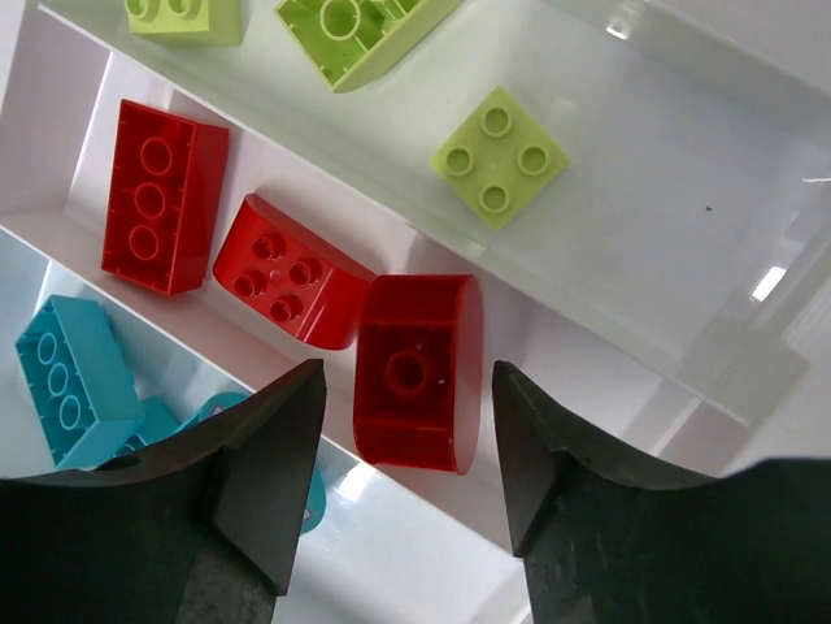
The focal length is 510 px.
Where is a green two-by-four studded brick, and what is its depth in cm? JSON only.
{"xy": [174, 22], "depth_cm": 16.9}
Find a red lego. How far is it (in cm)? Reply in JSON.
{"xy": [169, 168], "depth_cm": 17.5}
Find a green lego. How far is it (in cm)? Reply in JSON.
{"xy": [500, 159], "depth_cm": 15.5}
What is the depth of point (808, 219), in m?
0.154
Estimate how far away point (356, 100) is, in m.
0.177
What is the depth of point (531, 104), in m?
0.165
